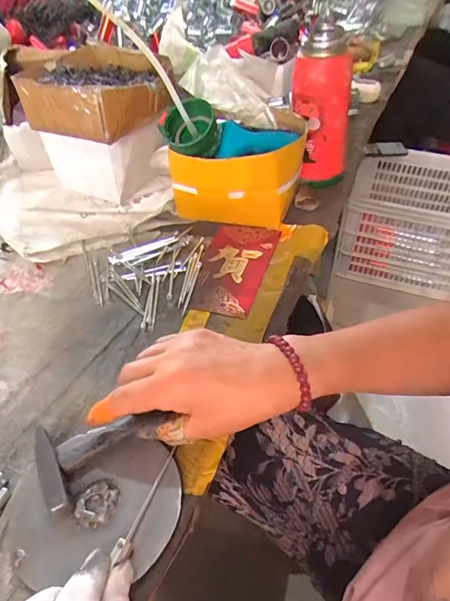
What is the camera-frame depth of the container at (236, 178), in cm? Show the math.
Opposite edges: (168, 163), (303, 163)
Real span across the view: about 18.2 cm
Span in pixels = 303 - 168 = 135 px
Focal length: about 390 px
Depth = focal length * real span / span in pixels = 390 * 18.2 / 135 = 52.6 cm
